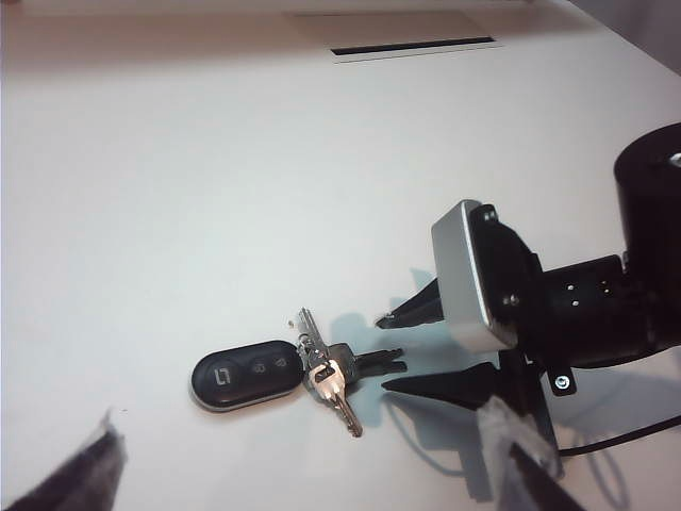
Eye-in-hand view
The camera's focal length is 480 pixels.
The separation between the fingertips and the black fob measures 198 mm.
